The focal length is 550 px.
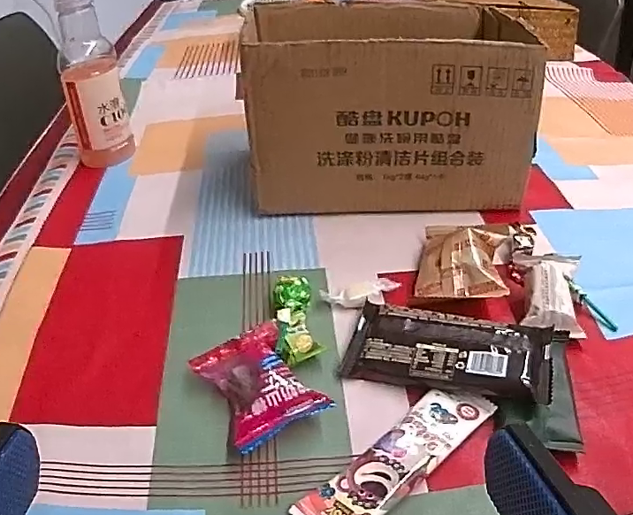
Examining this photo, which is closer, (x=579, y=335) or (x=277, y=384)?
(x=277, y=384)

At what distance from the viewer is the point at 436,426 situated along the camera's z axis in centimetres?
28.2

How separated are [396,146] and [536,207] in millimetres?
151

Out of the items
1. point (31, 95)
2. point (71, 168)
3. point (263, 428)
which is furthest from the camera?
point (31, 95)

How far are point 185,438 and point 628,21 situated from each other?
2.316 m

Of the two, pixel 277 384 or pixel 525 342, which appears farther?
pixel 525 342

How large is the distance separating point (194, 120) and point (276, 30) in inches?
7.17

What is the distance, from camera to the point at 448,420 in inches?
11.27

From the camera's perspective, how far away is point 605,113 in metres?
0.637

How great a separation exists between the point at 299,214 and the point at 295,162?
0.053 metres

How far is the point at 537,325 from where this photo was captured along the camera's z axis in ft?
1.114

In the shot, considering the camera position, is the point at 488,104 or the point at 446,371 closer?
the point at 446,371

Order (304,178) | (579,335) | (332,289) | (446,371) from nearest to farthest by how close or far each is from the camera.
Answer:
(446,371)
(579,335)
(332,289)
(304,178)

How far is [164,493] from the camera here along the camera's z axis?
0.261 meters

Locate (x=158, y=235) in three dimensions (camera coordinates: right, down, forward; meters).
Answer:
(-0.132, -0.019, 0.443)

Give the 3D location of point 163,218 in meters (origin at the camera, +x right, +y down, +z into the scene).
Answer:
(-0.134, -0.035, 0.464)

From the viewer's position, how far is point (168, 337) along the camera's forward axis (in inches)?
13.86

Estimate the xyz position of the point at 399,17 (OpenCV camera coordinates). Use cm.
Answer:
(8.3, -22.9, 48.3)

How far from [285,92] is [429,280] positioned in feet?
0.553

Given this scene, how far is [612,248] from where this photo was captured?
16.41 inches

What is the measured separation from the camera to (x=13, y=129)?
2.917 ft

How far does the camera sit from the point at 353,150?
0.416 m

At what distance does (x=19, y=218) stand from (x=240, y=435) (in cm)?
34.8
